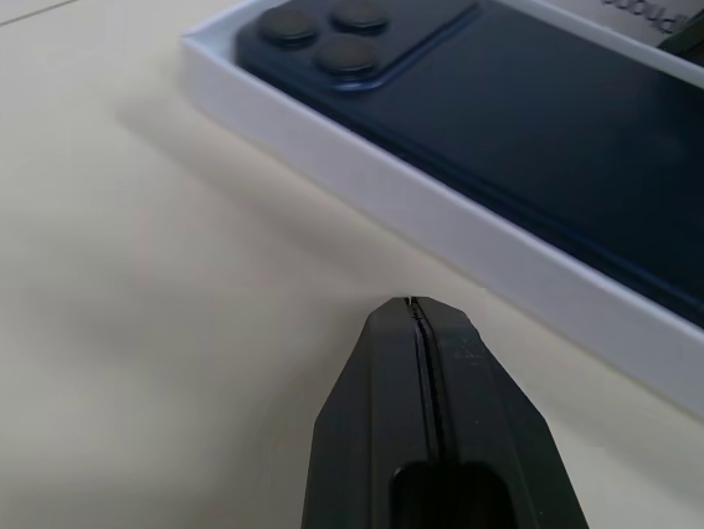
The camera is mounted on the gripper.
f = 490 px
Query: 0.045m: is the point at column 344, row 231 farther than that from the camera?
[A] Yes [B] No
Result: A
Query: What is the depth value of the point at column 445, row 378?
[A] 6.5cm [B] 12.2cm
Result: A
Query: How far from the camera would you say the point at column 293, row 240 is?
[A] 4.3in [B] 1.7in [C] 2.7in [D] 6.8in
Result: A
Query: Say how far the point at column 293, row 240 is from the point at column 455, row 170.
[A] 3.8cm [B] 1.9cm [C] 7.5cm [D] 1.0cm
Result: A
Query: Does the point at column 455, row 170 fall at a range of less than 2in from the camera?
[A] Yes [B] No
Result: B
